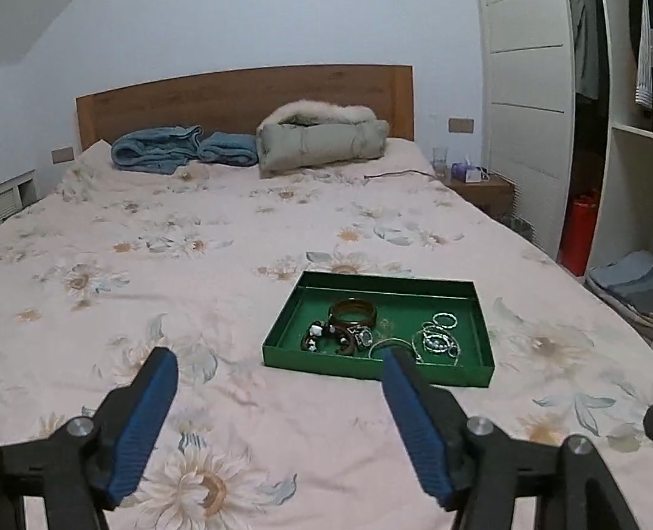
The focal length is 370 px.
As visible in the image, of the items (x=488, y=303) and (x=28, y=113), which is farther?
(x=28, y=113)

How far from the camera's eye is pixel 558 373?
424 mm

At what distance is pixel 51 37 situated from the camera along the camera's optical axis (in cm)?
143.7

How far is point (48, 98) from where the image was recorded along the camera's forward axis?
160.0 centimetres

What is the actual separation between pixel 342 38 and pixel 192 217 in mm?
1337

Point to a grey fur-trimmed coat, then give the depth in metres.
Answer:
(322,135), 1.442 metres

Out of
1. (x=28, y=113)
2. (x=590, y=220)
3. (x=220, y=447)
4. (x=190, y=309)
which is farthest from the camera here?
(x=28, y=113)

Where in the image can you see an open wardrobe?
(650, 87)

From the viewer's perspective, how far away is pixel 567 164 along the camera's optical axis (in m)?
1.335

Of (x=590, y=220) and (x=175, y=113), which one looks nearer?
(x=590, y=220)

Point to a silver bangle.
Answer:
(392,346)

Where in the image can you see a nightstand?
(480, 190)

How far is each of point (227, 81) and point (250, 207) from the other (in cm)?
100.4

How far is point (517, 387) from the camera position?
1.364 feet

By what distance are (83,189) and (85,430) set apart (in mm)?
1690

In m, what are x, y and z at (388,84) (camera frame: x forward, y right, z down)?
(1.792, 0.349, -0.943)

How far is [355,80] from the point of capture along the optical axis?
1.771m

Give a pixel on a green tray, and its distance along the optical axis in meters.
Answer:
[383, 282], 0.637 meters

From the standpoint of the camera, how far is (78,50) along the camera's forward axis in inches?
59.64

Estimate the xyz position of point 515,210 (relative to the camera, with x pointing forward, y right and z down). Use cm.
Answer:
(180.4, 102.0, -28.0)

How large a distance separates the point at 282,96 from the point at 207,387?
168.1 cm

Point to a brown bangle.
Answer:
[353, 312]

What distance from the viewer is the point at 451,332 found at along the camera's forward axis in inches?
21.07
